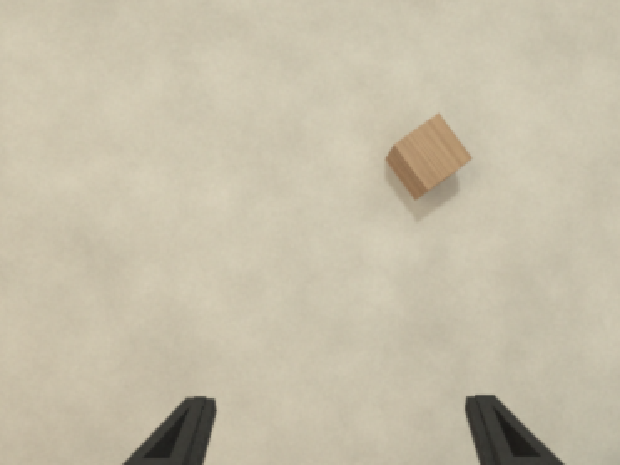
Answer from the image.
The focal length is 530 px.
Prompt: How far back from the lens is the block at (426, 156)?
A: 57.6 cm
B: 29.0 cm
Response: B

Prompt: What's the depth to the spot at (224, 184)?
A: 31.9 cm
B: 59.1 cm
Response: A

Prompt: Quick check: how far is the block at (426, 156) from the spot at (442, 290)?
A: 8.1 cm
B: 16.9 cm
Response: A

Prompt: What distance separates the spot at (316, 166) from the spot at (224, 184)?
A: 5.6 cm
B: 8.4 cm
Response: A

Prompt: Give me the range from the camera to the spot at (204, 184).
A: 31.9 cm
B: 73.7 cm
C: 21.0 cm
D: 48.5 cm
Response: A

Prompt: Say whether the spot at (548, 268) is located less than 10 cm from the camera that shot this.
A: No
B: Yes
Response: A

